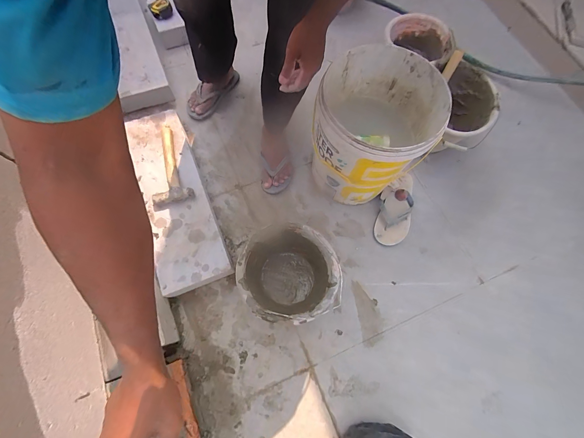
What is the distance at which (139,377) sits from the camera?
290mm

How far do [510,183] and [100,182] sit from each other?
1.271 metres

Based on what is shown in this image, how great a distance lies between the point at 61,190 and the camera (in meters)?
0.222

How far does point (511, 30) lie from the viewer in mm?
1178

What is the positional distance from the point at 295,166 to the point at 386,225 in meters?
0.361

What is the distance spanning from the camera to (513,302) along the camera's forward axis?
799 millimetres

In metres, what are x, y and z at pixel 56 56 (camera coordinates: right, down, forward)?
(-0.150, -0.103, 0.172)

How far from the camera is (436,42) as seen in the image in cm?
101.6

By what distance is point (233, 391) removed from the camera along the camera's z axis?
2.382 feet

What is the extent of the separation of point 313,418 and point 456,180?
93.9 centimetres

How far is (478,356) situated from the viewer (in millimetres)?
763

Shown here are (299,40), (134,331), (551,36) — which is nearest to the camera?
(134,331)

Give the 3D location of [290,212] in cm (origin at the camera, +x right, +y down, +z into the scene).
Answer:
(-0.6, -2.3, 88.9)

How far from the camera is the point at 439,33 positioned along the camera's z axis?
3.309 ft

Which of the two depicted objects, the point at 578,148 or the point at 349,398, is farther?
the point at 578,148

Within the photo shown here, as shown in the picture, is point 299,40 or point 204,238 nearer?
point 299,40

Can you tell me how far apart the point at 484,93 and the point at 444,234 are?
472mm

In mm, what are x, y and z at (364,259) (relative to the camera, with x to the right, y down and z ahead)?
(229, 129, 860)

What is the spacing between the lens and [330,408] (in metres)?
0.725

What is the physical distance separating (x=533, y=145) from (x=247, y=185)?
1112mm

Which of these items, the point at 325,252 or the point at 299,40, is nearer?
the point at 299,40

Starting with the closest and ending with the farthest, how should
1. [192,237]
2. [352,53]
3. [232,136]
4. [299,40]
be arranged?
[299,40], [352,53], [192,237], [232,136]

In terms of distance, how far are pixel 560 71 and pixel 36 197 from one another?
159.8 cm
